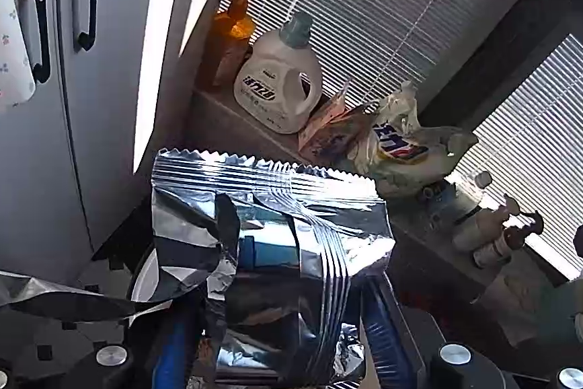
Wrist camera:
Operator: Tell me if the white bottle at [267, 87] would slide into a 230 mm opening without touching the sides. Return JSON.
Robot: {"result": true}
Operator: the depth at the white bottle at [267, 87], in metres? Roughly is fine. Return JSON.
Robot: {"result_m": 0.78}
